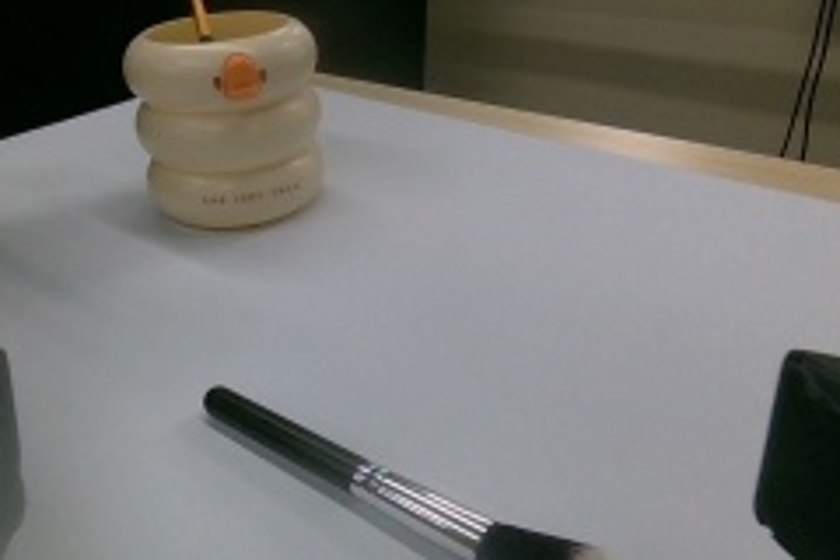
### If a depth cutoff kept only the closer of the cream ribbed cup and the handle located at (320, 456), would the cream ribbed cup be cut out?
Yes

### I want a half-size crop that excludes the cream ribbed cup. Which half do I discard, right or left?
Left

